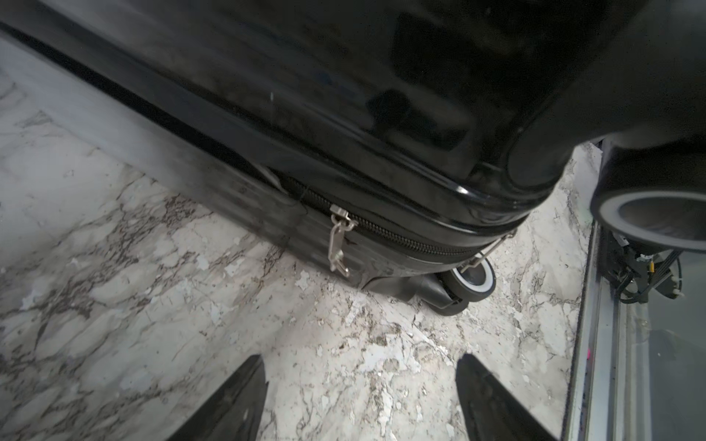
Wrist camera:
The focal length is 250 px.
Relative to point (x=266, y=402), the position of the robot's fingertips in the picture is higher.
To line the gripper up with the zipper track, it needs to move 2.2 centimeters to the left.
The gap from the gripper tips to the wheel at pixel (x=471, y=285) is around 14.7 centimeters.
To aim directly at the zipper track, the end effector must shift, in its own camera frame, up.
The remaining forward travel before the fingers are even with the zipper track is 5.1 centimeters.
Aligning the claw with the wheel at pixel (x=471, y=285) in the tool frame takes 9.7 centimeters to the right and 4.8 centimeters down.
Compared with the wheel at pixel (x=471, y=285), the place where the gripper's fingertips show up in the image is lower.
